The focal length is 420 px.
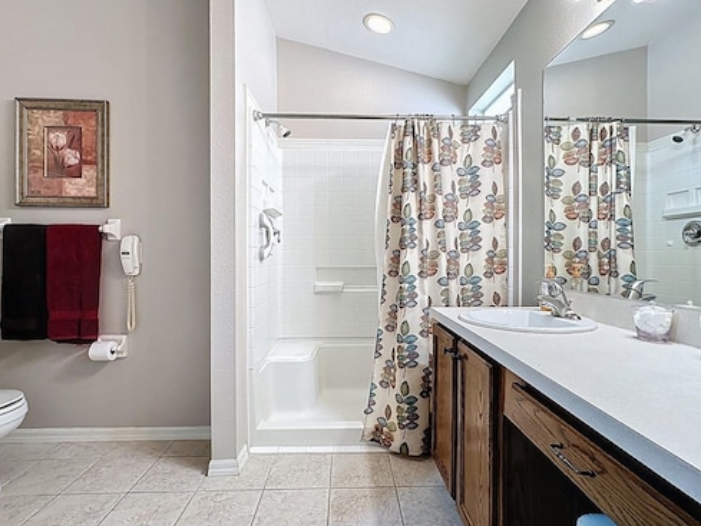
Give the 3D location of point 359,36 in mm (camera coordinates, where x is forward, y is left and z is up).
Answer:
(2814, -61, 1527)

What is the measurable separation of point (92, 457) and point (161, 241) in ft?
3.88

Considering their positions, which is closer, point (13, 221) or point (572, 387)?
point (572, 387)

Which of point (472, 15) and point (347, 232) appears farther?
point (347, 232)

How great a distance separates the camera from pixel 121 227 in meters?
2.41

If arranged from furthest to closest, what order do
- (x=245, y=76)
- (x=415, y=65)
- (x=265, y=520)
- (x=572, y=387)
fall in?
1. (x=415, y=65)
2. (x=245, y=76)
3. (x=265, y=520)
4. (x=572, y=387)

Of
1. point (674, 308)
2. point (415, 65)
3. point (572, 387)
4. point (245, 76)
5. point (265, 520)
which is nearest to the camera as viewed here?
point (572, 387)

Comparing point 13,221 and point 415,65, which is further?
point 415,65

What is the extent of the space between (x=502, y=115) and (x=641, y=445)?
202 cm

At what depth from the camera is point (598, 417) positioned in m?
0.73

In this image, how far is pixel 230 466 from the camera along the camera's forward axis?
204 centimetres

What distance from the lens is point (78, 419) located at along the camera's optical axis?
8.05 ft

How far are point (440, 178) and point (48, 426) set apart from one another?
8.49 ft

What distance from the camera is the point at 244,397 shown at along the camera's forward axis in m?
2.17

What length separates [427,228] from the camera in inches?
86.8

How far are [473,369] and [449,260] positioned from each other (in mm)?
864

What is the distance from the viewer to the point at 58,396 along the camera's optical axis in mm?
2444

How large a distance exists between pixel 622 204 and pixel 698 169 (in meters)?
0.32

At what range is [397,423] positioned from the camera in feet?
7.18

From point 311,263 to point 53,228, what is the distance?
158cm

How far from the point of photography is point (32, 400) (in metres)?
2.43

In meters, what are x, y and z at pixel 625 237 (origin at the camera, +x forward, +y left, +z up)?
(1.48, -0.97, 0.09)

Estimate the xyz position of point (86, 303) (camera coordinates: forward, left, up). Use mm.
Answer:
(2319, 1420, -214)
